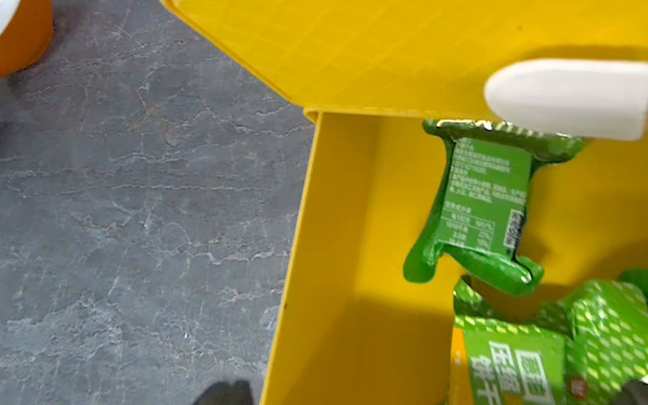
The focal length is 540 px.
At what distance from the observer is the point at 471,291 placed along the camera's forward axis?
0.689 ft

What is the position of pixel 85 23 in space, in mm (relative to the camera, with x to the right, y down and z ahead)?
(-197, -145, 485)

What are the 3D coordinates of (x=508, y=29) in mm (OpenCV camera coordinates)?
(40, -35, 107)

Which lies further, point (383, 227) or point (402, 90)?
point (383, 227)

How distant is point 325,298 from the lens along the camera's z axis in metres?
0.219

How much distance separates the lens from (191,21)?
0.139 m

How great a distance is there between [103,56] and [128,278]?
0.177 metres

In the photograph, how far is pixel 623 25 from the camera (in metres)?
0.095

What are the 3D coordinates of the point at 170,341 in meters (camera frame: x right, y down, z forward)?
(-0.090, 0.076, 0.380)

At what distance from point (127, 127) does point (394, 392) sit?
0.981 ft

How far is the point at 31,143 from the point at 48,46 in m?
0.080

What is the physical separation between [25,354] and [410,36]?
0.393 metres

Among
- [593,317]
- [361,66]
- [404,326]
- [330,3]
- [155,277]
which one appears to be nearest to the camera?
[330,3]

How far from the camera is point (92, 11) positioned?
0.486 meters

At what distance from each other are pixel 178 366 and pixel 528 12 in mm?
326

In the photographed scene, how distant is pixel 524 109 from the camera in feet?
0.405

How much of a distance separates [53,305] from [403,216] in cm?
28.9

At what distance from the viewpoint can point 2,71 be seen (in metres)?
0.469

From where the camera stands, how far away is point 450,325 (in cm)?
22.4

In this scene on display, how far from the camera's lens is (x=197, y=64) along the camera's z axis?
1.390ft

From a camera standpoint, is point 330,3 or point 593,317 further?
point 593,317

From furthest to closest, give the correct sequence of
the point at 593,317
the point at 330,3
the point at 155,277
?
the point at 155,277 → the point at 593,317 → the point at 330,3
